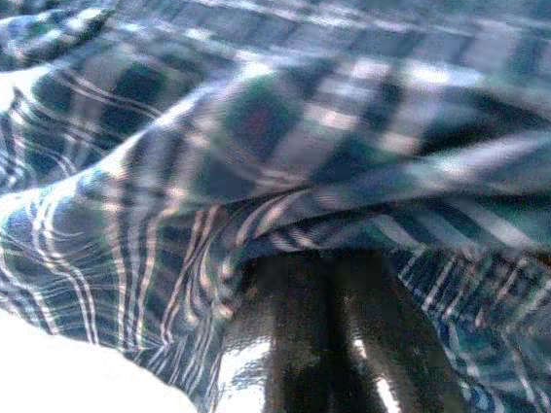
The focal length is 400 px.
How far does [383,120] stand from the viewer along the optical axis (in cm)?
6.3

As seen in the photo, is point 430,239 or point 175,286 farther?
point 175,286

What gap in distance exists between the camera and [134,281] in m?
0.102

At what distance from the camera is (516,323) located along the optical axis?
107mm

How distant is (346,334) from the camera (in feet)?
0.198

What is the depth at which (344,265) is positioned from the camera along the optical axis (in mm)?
65

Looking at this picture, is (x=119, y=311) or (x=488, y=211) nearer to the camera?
(x=488, y=211)

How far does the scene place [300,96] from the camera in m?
0.065

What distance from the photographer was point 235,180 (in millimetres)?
70

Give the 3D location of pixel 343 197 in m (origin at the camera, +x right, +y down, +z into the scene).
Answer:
(0.011, -0.001, 0.065)

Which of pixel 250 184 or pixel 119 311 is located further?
pixel 119 311

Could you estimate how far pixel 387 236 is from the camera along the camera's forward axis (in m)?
0.066

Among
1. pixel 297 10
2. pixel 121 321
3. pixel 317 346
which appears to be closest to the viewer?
pixel 317 346

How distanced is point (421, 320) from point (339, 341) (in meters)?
0.013

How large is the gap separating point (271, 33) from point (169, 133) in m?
0.038

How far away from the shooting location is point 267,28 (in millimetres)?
91

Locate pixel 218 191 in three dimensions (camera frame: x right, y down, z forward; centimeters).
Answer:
(-1.0, -0.3, 7.2)

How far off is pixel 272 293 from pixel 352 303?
0.51 inches

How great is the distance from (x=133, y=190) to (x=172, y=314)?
46 millimetres

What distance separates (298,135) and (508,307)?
0.084 metres

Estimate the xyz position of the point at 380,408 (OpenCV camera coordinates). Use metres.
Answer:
(0.014, 0.028, 0.052)

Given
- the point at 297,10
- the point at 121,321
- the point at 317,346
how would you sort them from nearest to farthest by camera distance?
the point at 317,346 → the point at 297,10 → the point at 121,321
